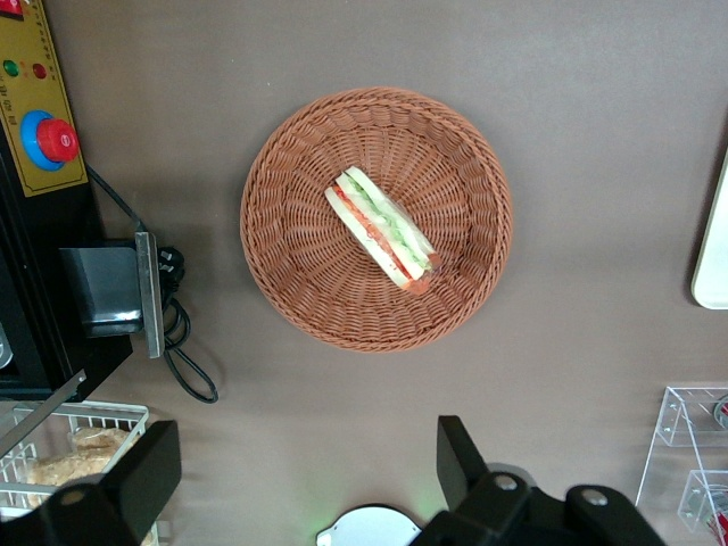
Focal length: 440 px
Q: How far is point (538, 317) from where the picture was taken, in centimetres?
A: ~57cm
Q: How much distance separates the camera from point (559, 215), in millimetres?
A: ~517mm
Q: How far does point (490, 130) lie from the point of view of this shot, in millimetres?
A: ~486mm
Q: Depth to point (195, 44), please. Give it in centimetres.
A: ~47cm
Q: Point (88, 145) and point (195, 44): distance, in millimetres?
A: ~174mm
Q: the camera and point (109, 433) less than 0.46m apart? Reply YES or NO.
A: NO
